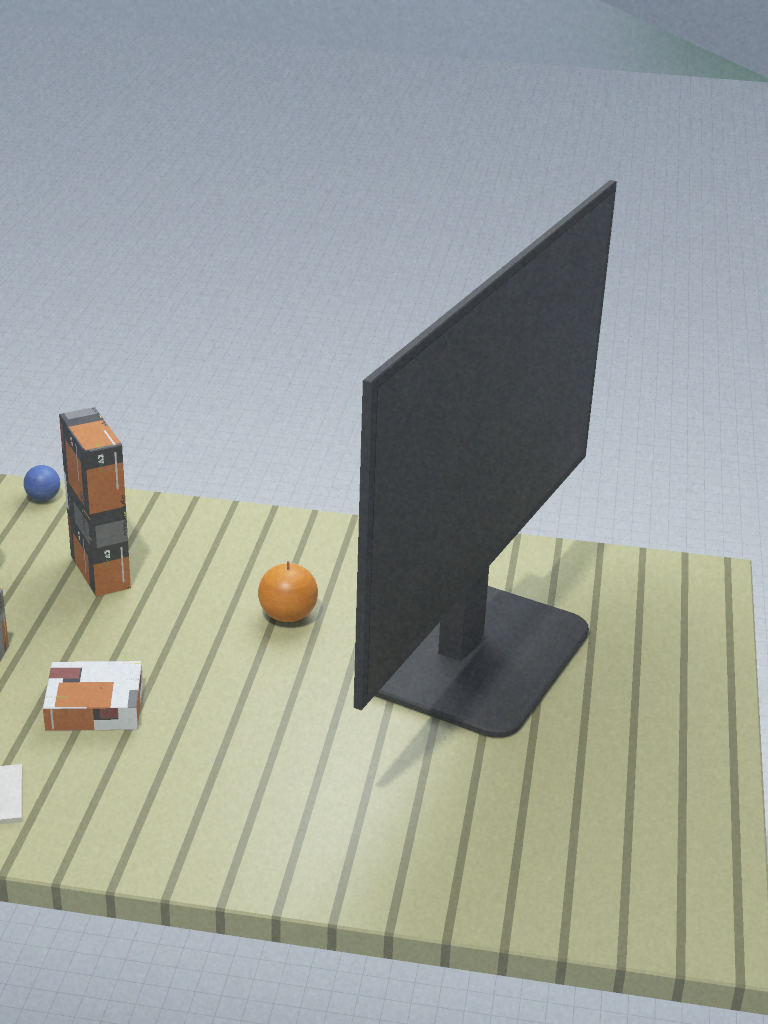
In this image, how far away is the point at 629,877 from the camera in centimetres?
137.1

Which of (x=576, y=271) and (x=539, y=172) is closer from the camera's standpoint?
(x=576, y=271)

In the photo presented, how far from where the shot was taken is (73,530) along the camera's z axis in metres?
1.722

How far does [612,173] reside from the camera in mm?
4907

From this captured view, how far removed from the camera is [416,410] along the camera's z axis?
130.2 centimetres

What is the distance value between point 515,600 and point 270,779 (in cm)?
37.0

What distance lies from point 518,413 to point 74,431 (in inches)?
17.92

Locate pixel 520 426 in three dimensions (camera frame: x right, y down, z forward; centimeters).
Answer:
(13.0, -8.2, 154.0)

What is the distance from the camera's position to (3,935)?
2.227m

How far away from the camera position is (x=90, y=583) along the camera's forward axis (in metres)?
1.705

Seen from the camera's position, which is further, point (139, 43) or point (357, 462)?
point (139, 43)

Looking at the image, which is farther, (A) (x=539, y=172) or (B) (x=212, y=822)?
(A) (x=539, y=172)

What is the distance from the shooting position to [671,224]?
14.980 ft

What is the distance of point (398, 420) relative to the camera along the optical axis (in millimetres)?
1275

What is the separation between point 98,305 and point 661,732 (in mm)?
2727

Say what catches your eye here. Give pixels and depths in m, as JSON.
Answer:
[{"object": "box", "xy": [95, 500], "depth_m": 1.637}, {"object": "monitor", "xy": [477, 482], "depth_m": 1.476}]

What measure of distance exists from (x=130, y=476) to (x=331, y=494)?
414mm

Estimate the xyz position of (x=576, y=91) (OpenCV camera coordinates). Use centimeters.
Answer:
(66.8, -146.0, 559.9)
